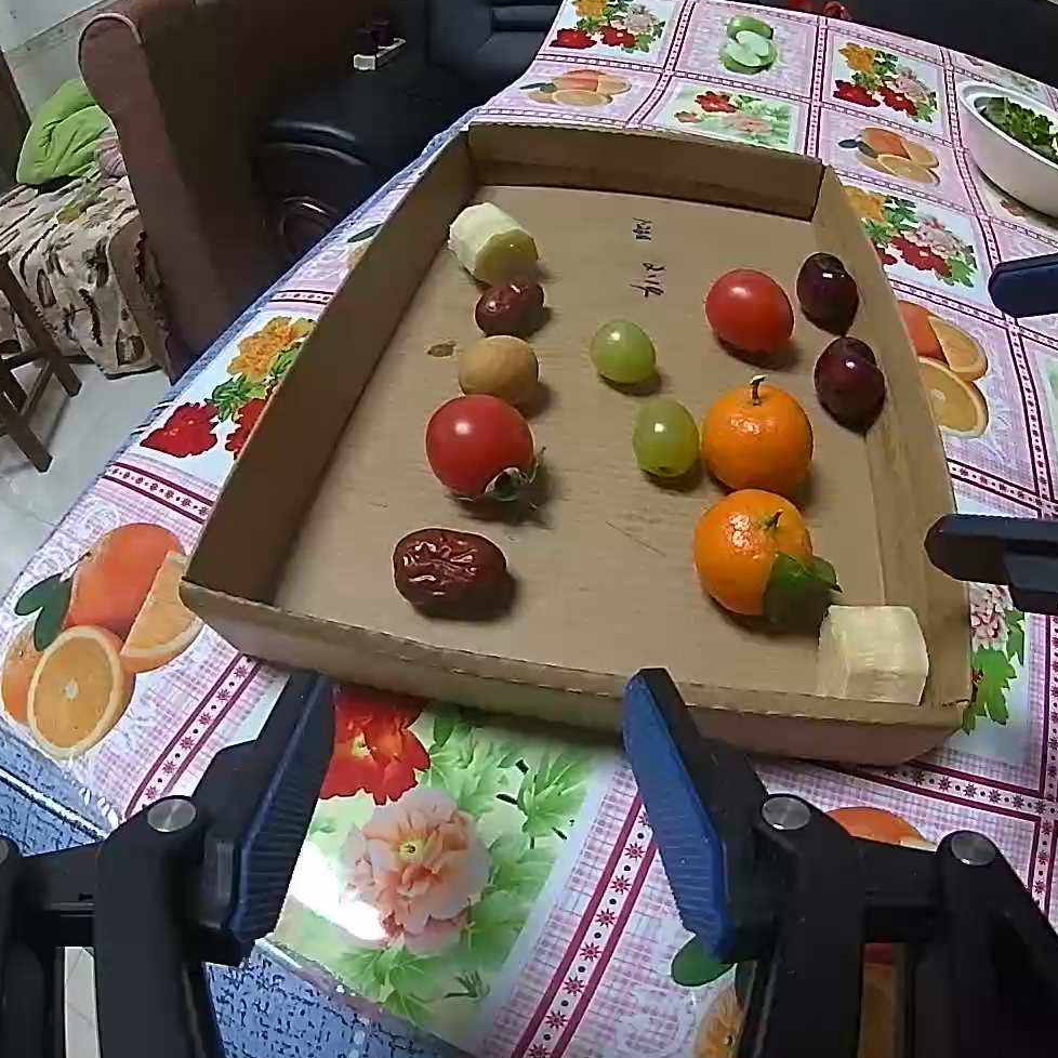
Operator: Reading the image line by line, starting at the top like a page of text, which of the small tan round fruit @ (501, 366) or the wrinkled date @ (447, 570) comes later?
Options: the wrinkled date | the small tan round fruit
Robot: the wrinkled date
Operator: If pixels are streamed from the bottom row upward, does the wrinkled date arrive before the small tan round fruit @ (501, 366)?
Options: no | yes
Robot: yes
